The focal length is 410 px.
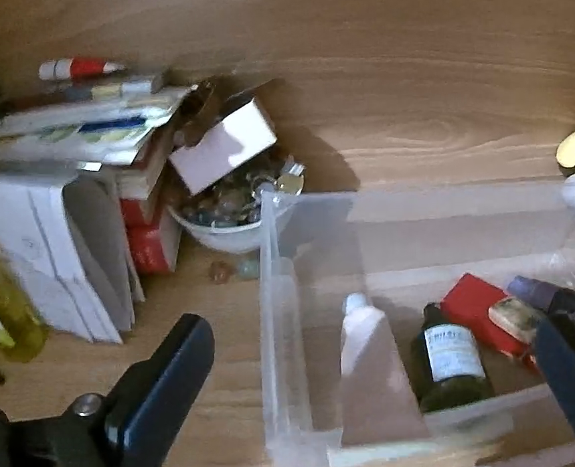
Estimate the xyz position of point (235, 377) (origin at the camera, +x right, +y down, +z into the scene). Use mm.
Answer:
(-36, 93, 256)

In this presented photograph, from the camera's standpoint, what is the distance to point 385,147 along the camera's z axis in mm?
367

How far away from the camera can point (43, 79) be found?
0.965 feet

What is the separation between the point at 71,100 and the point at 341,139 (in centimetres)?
23.4

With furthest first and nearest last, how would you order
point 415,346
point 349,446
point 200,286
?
point 200,286
point 415,346
point 349,446

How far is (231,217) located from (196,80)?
0.124 metres

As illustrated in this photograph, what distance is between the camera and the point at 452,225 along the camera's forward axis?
0.283m

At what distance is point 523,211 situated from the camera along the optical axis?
0.278 m

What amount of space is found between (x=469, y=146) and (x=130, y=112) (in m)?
0.306

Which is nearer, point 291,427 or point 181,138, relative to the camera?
point 291,427

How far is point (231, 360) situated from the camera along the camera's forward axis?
0.871 ft

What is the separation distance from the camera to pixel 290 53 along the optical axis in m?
0.308

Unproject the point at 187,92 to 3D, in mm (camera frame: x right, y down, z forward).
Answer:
(-73, -96, 273)

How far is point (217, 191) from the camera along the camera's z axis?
30.0cm

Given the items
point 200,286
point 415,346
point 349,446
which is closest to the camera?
point 349,446

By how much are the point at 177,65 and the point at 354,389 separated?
0.893 feet

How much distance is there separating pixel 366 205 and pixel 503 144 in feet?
0.664

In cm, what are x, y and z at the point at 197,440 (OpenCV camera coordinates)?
(-5.9, 12.4, 22.3)

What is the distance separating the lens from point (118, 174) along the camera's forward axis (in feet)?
0.828

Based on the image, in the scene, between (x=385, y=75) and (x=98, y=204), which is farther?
(x=385, y=75)

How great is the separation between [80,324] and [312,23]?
0.926 ft

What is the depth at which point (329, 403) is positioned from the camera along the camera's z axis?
236 millimetres

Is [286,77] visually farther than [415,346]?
Yes
